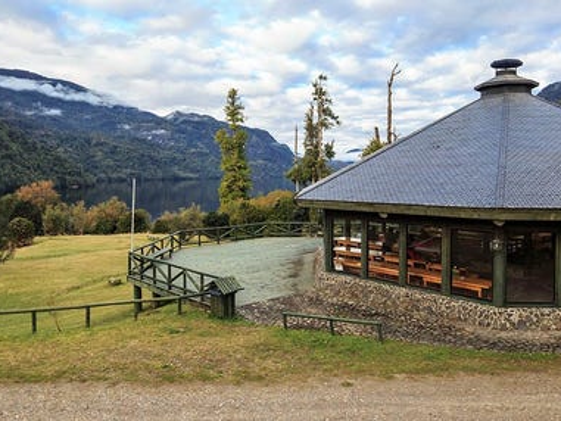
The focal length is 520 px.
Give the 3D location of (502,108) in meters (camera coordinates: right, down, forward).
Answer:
(7.68, -3.53, 17.28)

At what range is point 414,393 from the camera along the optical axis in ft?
29.3

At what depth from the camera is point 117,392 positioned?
31.2 ft

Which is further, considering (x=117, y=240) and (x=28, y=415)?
(x=117, y=240)

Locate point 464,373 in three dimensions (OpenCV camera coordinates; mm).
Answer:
(3577, 3157, 9770)

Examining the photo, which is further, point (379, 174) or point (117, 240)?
point (117, 240)

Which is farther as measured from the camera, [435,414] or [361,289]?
[361,289]

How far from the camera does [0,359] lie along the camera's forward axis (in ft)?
38.2

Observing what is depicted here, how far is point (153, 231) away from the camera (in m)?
47.7

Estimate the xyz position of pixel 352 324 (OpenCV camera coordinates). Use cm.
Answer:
(191, 300, 1343)

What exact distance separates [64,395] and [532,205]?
10.5 meters

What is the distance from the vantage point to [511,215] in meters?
11.7

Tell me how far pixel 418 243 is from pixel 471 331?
3.11 m

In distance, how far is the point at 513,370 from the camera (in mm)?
9842

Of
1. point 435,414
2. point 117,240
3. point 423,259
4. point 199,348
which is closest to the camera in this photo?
point 435,414

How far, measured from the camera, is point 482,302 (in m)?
12.8

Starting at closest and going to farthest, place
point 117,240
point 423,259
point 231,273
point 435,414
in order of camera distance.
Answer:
point 435,414 → point 423,259 → point 231,273 → point 117,240

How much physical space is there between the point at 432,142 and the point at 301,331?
849 cm

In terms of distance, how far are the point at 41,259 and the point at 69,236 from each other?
14768 mm

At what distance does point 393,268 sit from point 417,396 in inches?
261

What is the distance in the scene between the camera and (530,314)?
40.1ft

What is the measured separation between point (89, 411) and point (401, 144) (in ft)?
44.2

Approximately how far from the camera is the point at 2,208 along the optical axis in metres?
21.0
